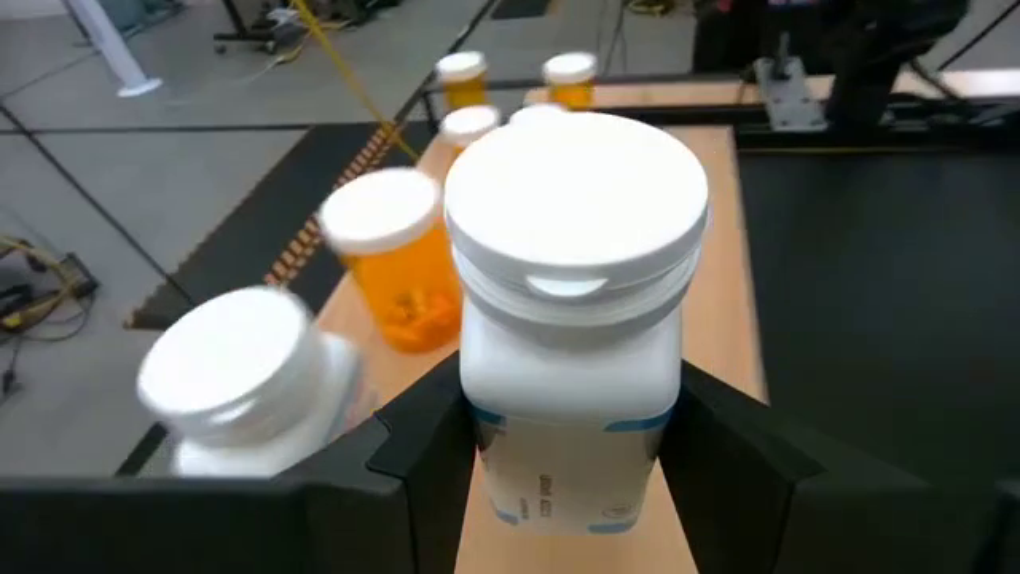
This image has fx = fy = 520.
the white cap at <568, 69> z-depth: 27.0 cm
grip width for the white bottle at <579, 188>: 3.4 cm
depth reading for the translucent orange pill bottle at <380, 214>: 18.5 cm
